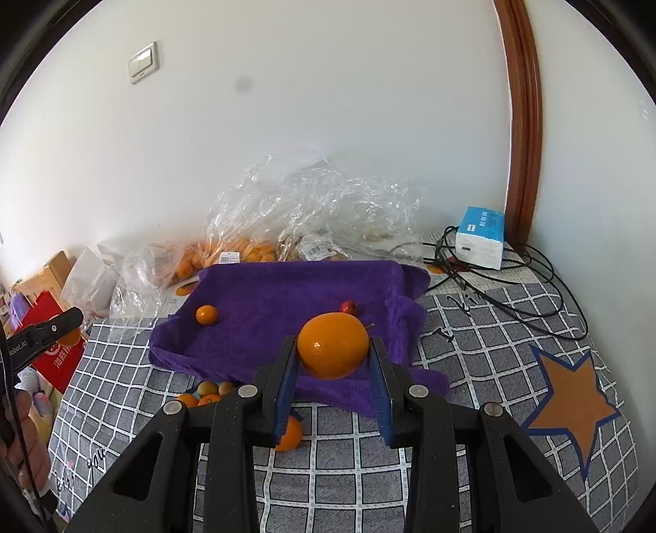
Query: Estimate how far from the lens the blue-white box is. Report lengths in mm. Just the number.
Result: 367
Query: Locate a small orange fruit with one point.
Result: 206,315
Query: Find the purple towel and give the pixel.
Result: 286,299
